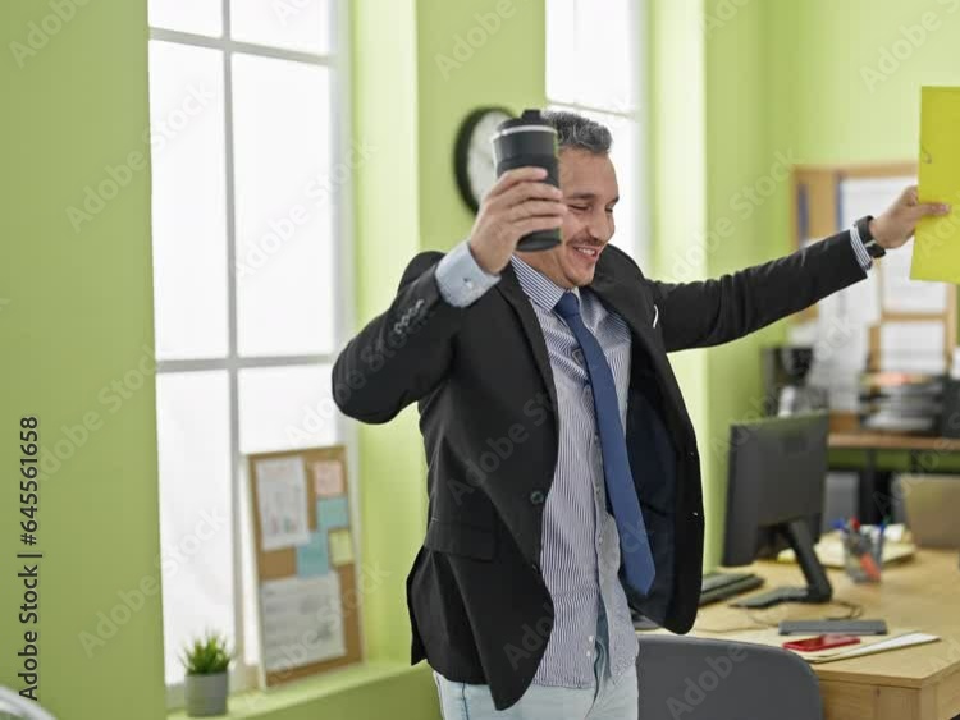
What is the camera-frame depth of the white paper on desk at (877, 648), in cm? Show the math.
Edges: (803, 659), (938, 635)
True size across the line of sight ≈ 28.7 cm
Apparent size = √((938 − 803)² + (659 − 635)²) = 137 px
Focal length ≈ 1420 px
Depth = focal length × true size ÷ apparent size = 1420 × 28.7 ÷ 137 = 297.5 cm
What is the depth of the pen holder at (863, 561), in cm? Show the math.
Edges: (862, 532), (862, 583)
True size across the line of sight ≈ 13.6 cm
Apparent size = 583 − 532 = 51 px
Depth = focal length × true size ÷ apparent size = 1420 × 13.6 ÷ 51 = 378.7 cm
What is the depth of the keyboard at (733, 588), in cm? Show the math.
Edges: (699, 598), (764, 580)
True size across the line of sight ≈ 17.4 cm
Apparent size = √((764 − 699)² + (598 − 580)²) = 67 px
Depth = focal length × true size ÷ apparent size = 1420 × 17.4 ÷ 67 = 368.8 cm
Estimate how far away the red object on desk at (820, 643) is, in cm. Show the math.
Edges: (784, 648), (858, 637)
True size across the line of sight ≈ 15.8 cm
Apparent size = √((858 − 784)² + (648 − 637)²) = 75 px
Depth = focal length × true size ÷ apparent size = 1420 × 15.8 ÷ 75 = 299.1 cm
